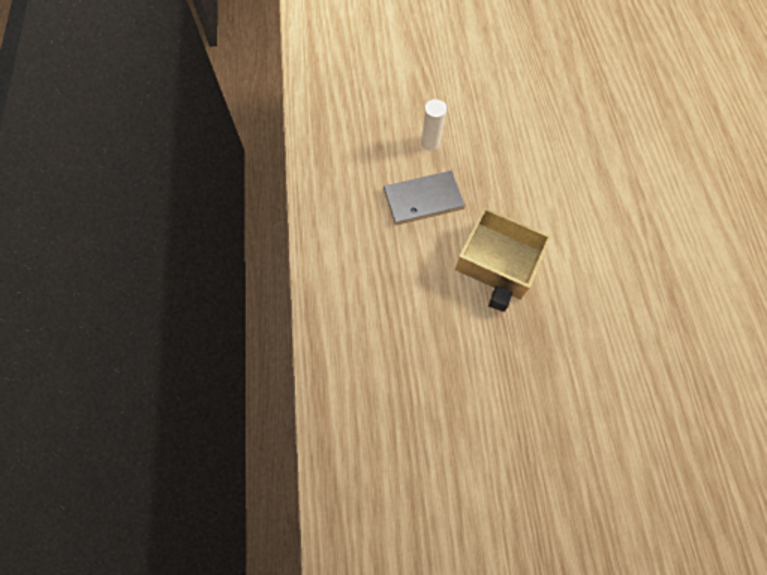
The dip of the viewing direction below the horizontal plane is 68 degrees.
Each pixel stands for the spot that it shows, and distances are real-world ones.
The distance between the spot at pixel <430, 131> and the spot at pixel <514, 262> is 0.266 meters.
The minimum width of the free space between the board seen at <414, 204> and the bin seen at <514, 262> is 0.033 meters.
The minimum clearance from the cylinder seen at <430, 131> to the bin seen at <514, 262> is 0.163 meters.
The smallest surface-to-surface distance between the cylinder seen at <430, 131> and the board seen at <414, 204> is 0.056 meters.
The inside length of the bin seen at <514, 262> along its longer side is 0.106 meters.
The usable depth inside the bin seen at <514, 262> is 0.048 meters.
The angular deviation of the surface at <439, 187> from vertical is 90 degrees.
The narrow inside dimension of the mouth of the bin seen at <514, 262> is 0.090 meters.
